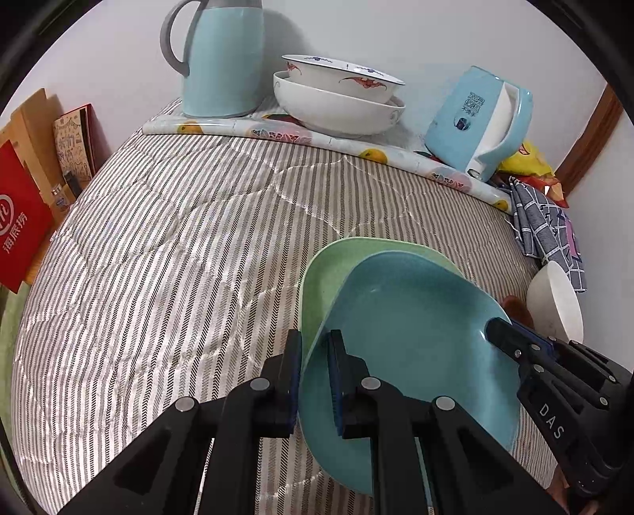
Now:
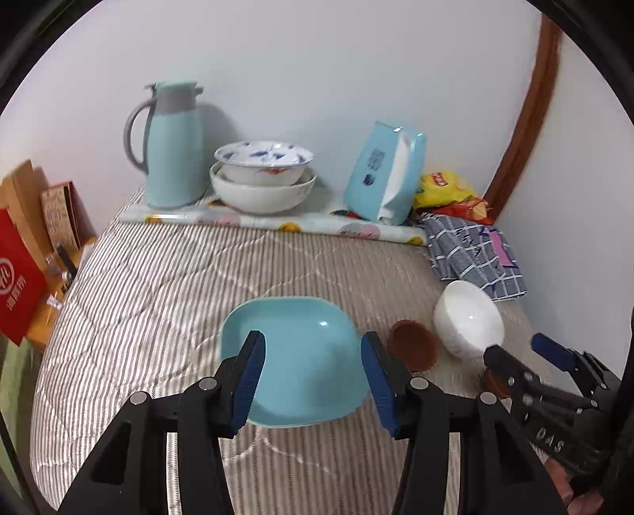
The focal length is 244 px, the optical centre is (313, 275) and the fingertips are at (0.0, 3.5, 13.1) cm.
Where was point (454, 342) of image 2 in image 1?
[550, 328]
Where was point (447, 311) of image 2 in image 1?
[552, 295]
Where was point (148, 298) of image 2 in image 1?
[172, 225]
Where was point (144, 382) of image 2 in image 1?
[156, 359]
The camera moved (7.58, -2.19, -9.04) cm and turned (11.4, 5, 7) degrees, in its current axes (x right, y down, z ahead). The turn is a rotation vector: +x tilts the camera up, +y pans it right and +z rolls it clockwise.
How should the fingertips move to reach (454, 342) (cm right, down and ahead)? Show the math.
In image 1: (550, 328)
Lens distortion: too large to triangulate
Depth ~ 26.3 cm
Right of the camera ~ 17.9 cm
Down from the camera ~ 8.5 cm
Offset = (right, down, depth) - fingertips = (17.9, 8.5, 26.3) - (0.0, 3.5, 13.1) = (17.9, 5.0, 13.2) cm
Is that point where the fingertips would close? no
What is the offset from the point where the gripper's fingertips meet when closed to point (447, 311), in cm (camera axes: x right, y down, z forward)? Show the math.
In image 1: (552, 295)
Lens distortion: too large to triangulate
Depth ~ 27.3 cm
Right of the camera ~ 17.1 cm
Down from the camera ~ 4.6 cm
Offset = (right, down, depth) - fingertips = (17.1, 4.6, 27.3) - (0.0, 3.5, 13.1) = (17.1, 1.1, 14.2) cm
Is that point where the fingertips would close? no
